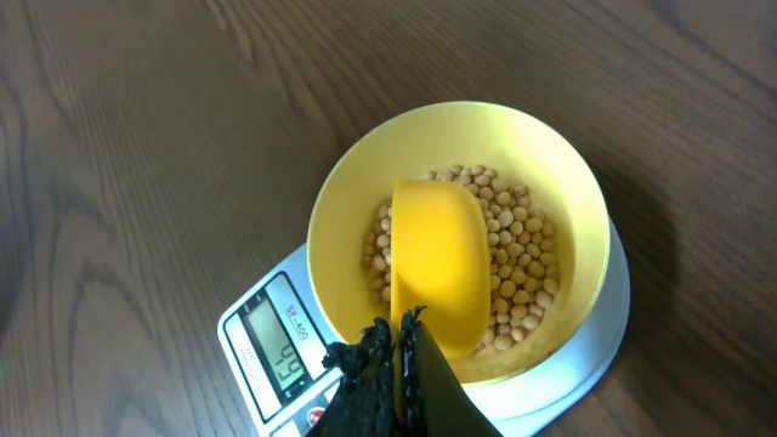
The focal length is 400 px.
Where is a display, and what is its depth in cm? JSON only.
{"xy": [282, 356], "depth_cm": 22.5}
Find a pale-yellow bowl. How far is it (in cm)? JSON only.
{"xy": [441, 135], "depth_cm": 18.8}
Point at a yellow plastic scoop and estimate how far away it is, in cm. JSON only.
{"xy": [441, 279], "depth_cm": 11.7}
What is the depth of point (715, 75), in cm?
23.2
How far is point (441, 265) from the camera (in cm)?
11.8
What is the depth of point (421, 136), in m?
0.190
